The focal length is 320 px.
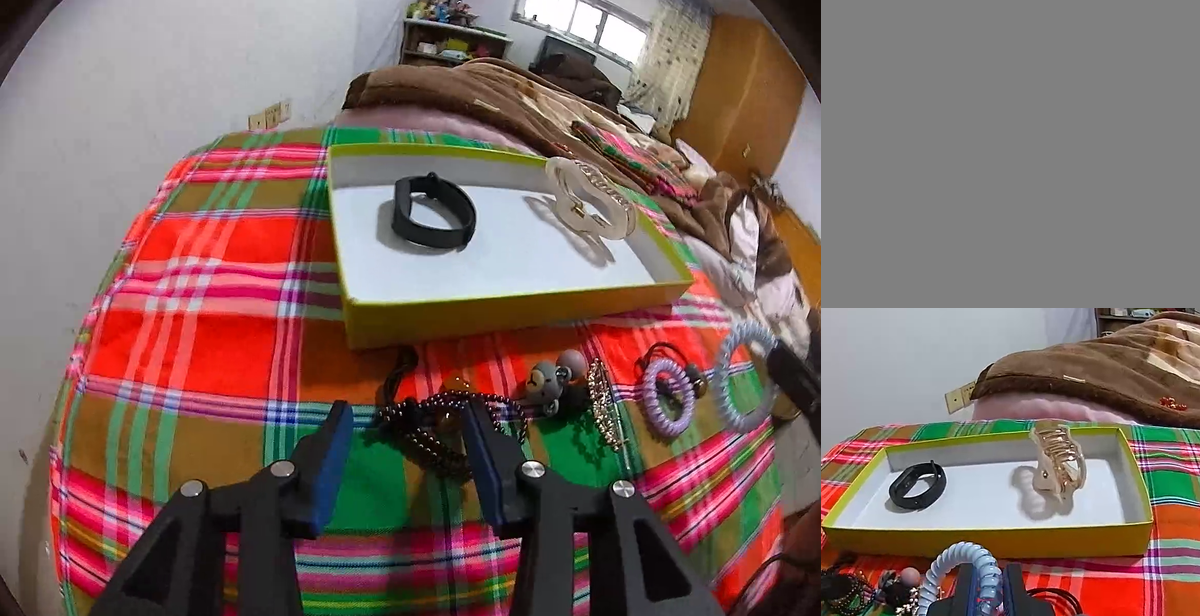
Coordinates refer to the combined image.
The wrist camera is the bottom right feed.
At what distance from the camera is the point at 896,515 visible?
0.987 ft

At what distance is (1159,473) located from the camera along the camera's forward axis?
0.299 metres

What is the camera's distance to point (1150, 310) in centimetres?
196.5

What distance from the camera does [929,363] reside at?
3.941 ft

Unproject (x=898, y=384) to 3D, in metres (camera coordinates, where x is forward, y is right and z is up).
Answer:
(1.116, -0.409, 0.296)

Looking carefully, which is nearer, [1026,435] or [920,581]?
[920,581]

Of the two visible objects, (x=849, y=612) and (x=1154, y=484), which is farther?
(x=1154, y=484)

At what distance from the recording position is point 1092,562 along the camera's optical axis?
22.2cm

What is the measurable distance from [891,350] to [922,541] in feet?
3.330

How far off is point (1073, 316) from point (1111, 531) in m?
2.059

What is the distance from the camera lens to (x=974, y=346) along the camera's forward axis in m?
1.368

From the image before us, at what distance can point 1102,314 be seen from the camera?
2.181m

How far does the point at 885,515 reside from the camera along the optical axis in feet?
0.997

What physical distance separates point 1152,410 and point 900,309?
3.175 ft

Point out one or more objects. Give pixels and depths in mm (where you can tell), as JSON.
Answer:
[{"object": "yellow-sided box", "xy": [989, 537], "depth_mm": 223}, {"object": "pale blue coil hair tie", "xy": [984, 587]}, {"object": "black band", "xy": [918, 485]}]

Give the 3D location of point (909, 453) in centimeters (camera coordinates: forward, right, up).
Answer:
(37.3, -12.1, 1.2)

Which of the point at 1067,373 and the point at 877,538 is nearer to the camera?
the point at 877,538

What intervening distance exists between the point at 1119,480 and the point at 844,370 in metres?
0.968
